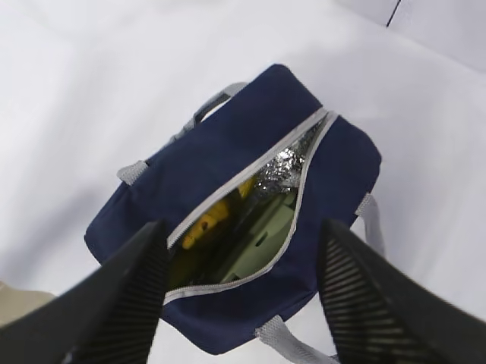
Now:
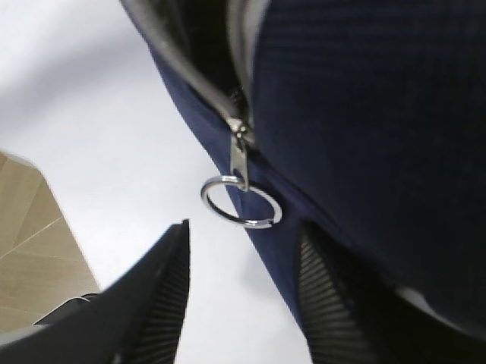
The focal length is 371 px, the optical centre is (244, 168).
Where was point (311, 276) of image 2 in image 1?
on the gripper
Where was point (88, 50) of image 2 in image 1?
[46, 182]
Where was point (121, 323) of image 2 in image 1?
on the gripper
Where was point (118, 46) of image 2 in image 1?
[64, 174]
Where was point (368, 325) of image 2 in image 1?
on the gripper
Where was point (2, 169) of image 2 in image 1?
out of view
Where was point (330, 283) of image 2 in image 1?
on the gripper
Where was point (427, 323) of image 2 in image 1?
on the gripper
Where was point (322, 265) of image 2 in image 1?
on the gripper
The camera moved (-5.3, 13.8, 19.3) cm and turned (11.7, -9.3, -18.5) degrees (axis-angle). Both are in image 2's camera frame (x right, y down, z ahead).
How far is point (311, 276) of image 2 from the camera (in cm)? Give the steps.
Match in image 1: it moves with the camera, so can't triangulate
Depth by eye ≈ 9.8 cm
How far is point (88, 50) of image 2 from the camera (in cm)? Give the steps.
Match in image 1: (46, 182)
Lens distortion: small
With the camera's turn undone = (46, 182) rotated by (-11.7, 9.3, 18.5) degrees = (109, 203)
Shift in y = 203 - 50 = 153 px
Pixels from centre = 203 - 168 = 35 px
Depth = (focal length · move down - pixels from centre · move ahead) / shift = (371 · 13.8 - 35 · 19.3) / 153 = (5119.8 - 675.5) / 153 = 4444.3 / 153 = 29.0 cm
